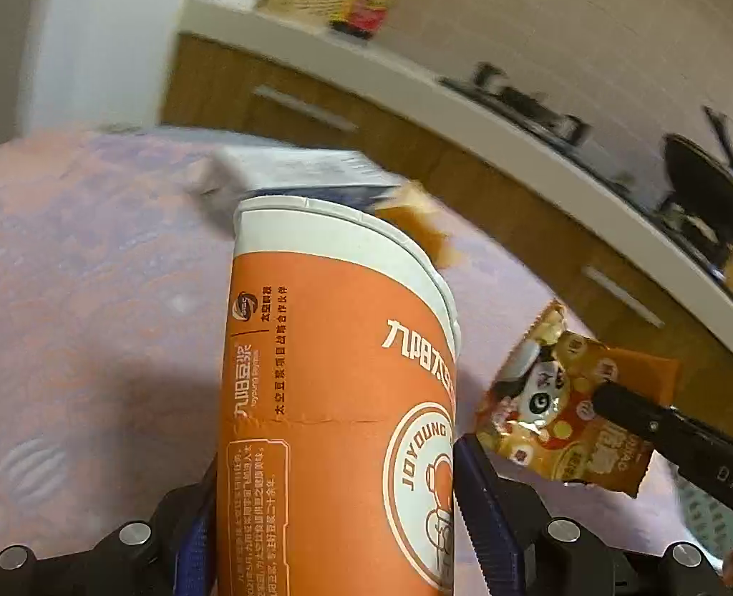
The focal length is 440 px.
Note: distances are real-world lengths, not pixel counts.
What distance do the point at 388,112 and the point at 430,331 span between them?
17.38 inches

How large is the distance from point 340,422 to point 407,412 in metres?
0.016

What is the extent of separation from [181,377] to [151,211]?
12.4 centimetres

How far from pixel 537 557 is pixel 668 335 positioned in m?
0.589

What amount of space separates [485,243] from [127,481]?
37.1cm

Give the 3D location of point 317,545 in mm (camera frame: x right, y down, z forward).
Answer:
(-9, 45, 71)

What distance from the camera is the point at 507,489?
0.087 m

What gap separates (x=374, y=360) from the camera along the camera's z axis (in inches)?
3.57

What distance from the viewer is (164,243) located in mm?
224

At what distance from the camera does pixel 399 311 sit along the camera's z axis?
0.328 ft

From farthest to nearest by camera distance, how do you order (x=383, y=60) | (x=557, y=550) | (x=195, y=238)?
(x=383, y=60) > (x=195, y=238) > (x=557, y=550)

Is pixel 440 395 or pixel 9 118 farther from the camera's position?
pixel 9 118

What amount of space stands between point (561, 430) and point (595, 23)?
1015 millimetres

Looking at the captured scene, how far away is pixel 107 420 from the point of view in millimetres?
136

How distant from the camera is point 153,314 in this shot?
184 mm

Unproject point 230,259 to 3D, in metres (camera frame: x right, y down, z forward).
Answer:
(-0.076, -0.022, 0.238)

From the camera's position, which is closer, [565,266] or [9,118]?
[9,118]

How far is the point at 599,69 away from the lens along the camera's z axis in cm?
82.5

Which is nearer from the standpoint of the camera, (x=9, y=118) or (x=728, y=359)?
(x=9, y=118)

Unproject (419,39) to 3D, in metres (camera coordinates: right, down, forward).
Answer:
(0.129, -0.621, 0.914)

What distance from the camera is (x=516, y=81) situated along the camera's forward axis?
0.904 meters

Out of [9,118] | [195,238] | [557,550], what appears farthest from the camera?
[9,118]

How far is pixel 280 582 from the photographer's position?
0.225ft
